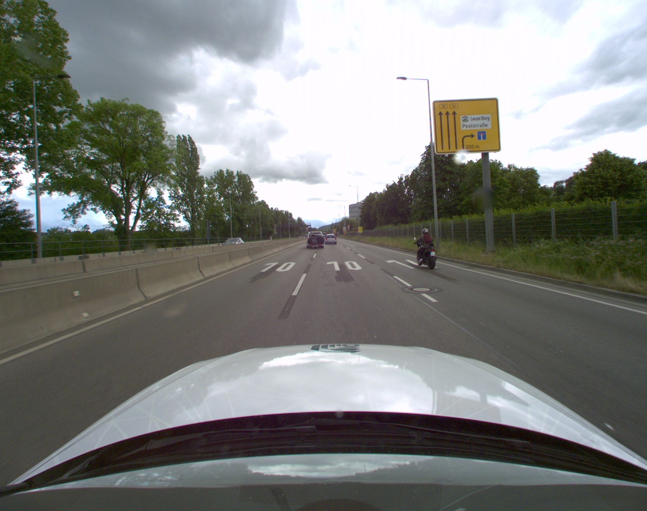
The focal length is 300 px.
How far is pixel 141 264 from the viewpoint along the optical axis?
7.96m

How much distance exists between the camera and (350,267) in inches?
528

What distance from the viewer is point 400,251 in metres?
23.9

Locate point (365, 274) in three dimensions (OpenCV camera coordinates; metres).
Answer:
(1.58, 0.67, 11.03)

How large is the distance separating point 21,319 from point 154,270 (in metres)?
3.49

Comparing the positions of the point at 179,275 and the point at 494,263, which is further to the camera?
the point at 494,263

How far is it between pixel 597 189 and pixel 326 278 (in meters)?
38.5

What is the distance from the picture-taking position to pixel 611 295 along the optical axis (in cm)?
640

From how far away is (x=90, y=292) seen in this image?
5.92m

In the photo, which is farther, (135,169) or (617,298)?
(135,169)

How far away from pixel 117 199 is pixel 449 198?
3819 cm

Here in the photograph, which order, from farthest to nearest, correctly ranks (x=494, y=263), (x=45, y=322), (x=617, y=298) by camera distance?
(x=494, y=263) → (x=617, y=298) → (x=45, y=322)

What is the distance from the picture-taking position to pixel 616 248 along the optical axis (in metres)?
8.13

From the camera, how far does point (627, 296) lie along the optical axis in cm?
615

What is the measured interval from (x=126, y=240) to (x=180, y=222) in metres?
13.3

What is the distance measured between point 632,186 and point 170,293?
45.1 metres

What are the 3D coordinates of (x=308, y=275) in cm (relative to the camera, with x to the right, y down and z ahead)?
(-54, 70, 1125)

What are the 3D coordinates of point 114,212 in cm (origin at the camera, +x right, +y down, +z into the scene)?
(-2215, -456, 3185)

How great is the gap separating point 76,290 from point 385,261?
12601mm

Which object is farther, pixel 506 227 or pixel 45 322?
pixel 506 227

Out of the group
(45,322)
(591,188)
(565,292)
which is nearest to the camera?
(45,322)

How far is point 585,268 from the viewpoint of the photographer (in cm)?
818

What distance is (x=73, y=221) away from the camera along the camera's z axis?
111 feet
